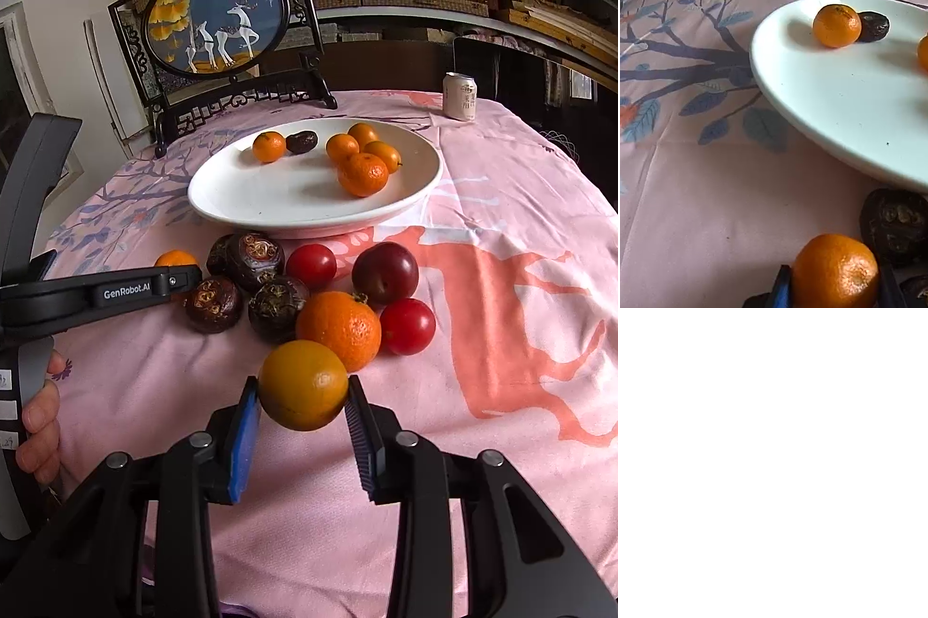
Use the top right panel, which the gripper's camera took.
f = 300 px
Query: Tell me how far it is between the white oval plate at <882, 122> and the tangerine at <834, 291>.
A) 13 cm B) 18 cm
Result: A)
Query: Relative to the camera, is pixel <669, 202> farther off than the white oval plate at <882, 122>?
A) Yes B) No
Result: B)
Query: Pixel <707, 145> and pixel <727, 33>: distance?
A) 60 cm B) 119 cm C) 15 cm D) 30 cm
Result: C)
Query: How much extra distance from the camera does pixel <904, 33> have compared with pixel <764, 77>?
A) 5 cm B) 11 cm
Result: B)
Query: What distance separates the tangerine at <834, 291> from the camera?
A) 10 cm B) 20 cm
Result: A)
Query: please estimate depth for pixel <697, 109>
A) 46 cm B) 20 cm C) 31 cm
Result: B)
